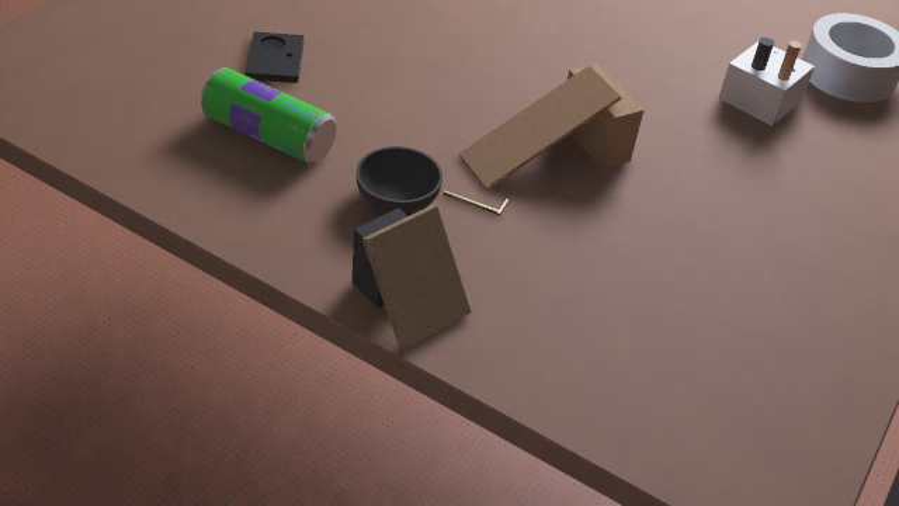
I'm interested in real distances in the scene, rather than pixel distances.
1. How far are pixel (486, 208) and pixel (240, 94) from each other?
Approx. 267 mm.
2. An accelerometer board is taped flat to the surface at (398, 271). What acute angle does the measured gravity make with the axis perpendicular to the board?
Approx. 54°.
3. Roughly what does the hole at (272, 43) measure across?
Approx. 28 mm.
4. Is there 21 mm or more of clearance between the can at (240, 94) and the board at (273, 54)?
Yes.
